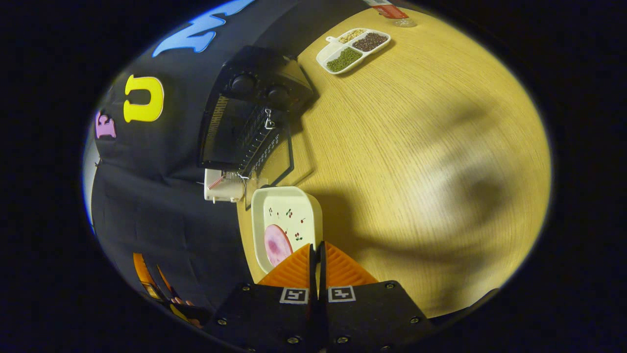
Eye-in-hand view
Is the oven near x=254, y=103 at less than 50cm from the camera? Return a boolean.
True
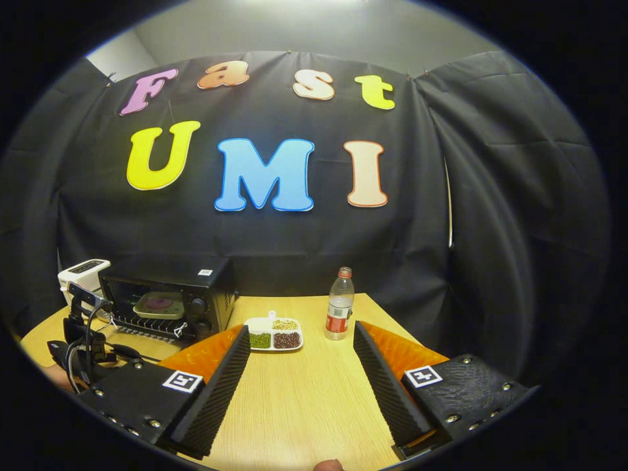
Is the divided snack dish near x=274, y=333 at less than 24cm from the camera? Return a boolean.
False
